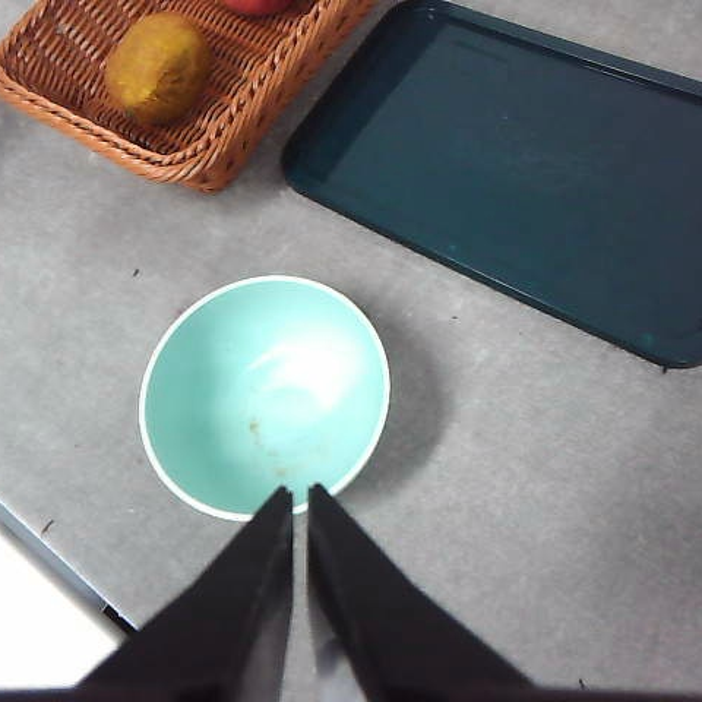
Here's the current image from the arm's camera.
Edge to edge, how wide is the small oval yellow-brown fruit @ [160, 62]? Report lengths in centimetres.
Answer: 6.8 cm
Give me the range from the camera to the dark tray @ [569, 174]. Report lengths in centimetres.
Answer: 36.9 cm
Which of these is closer to the viewer: the wicker basket @ [46, 66] or the bowl @ [263, 395]?
Answer: the bowl
Length of the straight line joining the bowl @ [263, 395] and the small oval yellow-brown fruit @ [160, 62]? Report lengths in centimetres.
Answer: 21.5 cm
